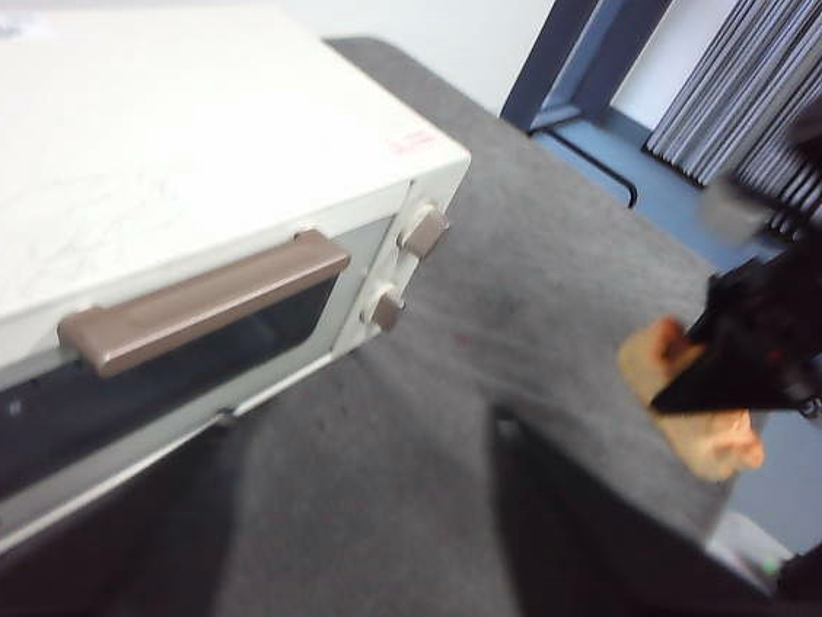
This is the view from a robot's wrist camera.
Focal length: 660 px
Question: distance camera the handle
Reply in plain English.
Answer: 25 centimeters or so.

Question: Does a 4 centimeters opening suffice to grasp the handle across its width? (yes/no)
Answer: yes

